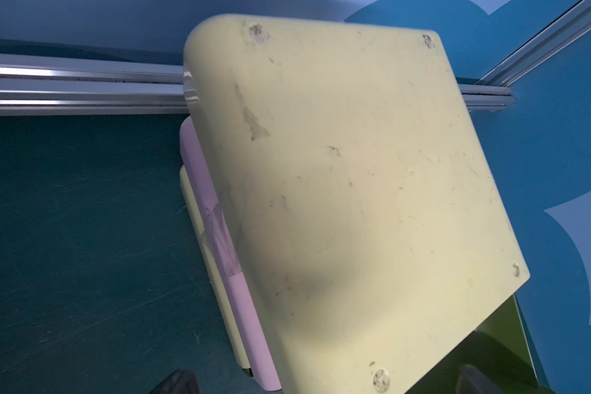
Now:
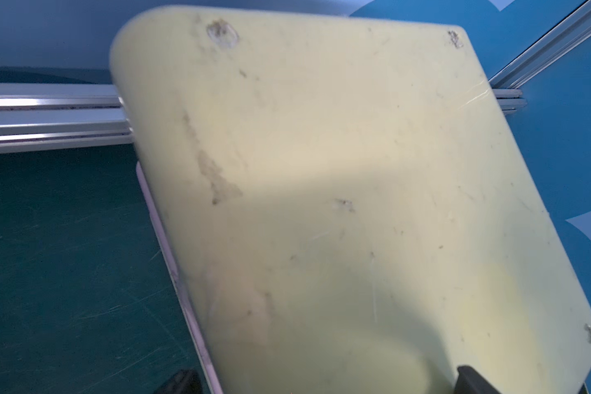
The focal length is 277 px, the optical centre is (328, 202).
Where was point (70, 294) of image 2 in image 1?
[111, 236]
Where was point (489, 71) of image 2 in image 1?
[482, 69]
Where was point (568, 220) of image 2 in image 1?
[546, 210]
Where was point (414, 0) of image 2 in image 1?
[410, 3]
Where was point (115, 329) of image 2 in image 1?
[147, 267]
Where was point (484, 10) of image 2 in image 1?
[472, 15]
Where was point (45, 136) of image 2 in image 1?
[101, 103]
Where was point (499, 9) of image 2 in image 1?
[488, 13]
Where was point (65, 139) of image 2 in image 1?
[116, 106]
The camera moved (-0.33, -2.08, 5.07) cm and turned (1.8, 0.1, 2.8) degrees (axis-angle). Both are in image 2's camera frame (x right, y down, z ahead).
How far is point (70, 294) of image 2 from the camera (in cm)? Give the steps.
Same point in image 1: (111, 236)
Lens distortion: small, but non-square pixels can throw off triangulation
Depth ≈ 23.8 cm
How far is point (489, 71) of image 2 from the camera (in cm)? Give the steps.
Same point in image 1: (482, 69)
Lens distortion: small, but non-square pixels can throw off triangulation
Depth ≈ 50.1 cm
